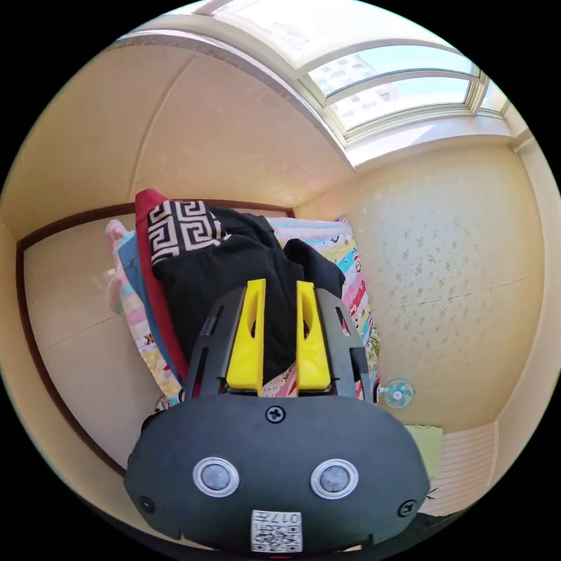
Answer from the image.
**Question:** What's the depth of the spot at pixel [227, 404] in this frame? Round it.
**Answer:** 5 centimetres

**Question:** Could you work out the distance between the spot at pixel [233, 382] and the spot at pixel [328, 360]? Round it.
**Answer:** 4 centimetres

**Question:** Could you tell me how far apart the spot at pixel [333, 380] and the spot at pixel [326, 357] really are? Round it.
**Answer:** 1 centimetre

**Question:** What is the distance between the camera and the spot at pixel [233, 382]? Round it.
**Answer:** 6 centimetres

